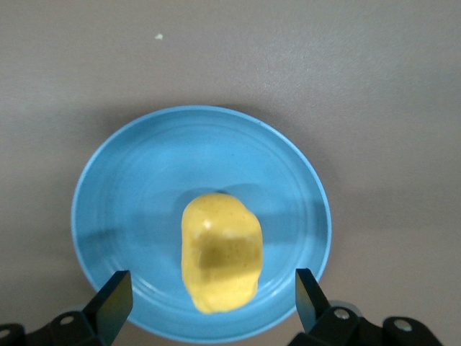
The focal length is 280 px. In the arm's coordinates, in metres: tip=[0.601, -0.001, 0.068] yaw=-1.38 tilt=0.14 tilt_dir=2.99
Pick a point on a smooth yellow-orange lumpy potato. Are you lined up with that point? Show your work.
Smooth yellow-orange lumpy potato: pixel (221, 262)
Where the gripper would land: (217, 252)
Offset right in the picture ~ 0.002 m
Offset up in the picture ~ -0.007 m
Picture right, in the arm's axes = (cos(yaw), sin(yaw)) = (cos(-1.38), sin(-1.38)) = (0.190, -0.982)
Picture up, in the arm's axes = (-sin(yaw), cos(yaw)) = (0.982, 0.190)
Move = offset right * picture right + offset up * picture up = 0.002 * (0.190, -0.982) + (-0.007) * (0.982, 0.190) = (-0.006, -0.003) m
Goal = tip + move = (0.601, -0.001) + (-0.006, -0.003) = (0.595, -0.004) m
Distance to move = sqrt((-0.006)**2 + (-0.003)**2) = 0.007 m
Lined up (within 0.02 m)? 0.007 < 0.02, so yes
